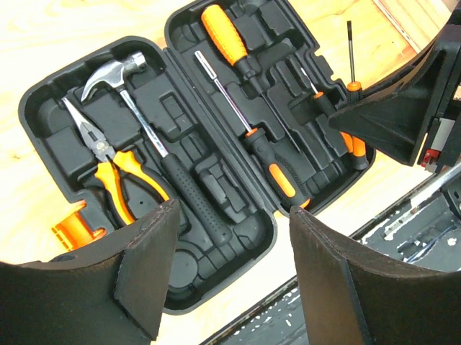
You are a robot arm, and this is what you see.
Q: How far are the gripper fingertips from the hammer at pixel [112, 73]?
A: about 204 millimetres
Q: Is the robot's tool lined up with the case at pixel [191, 116], allowing 50 millimetres of error? True or false?
A: false
Q: Lateral offset direction of the black-and-orange screwdriver at pixel [284, 180] relative to the TCP: left or right?
A: right
Q: Relative to the hand, does the pliers at pixel [94, 138] fall on the left or right?
A: left
Q: What's the camera depth reading for the pliers at pixel [94, 138]?
A: about 263 millimetres
Q: Is the case at pixel [191, 116] beyond where the jaws end up after a 60 millimetres advance along their pointing direction? True or false?
A: true
